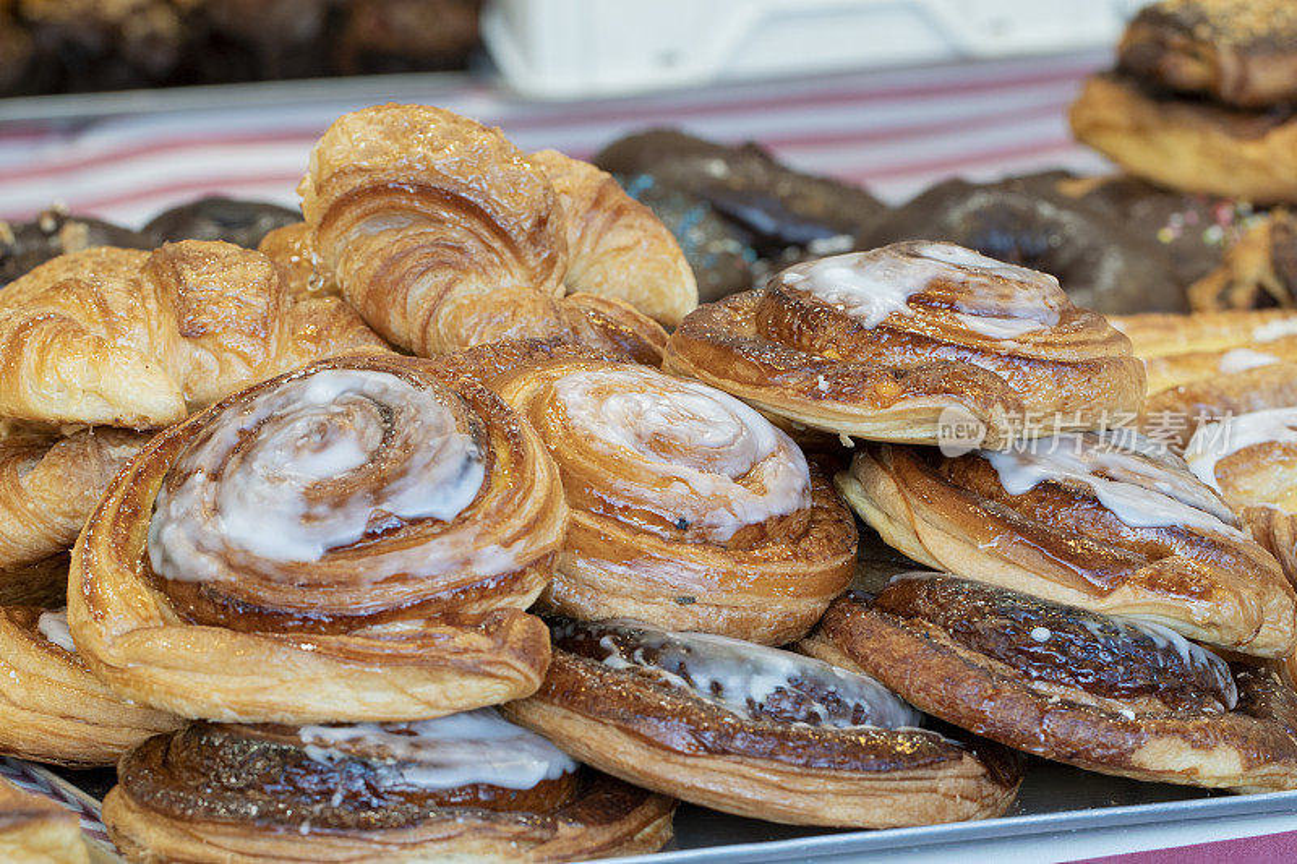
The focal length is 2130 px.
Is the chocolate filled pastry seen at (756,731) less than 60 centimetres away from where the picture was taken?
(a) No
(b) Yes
b
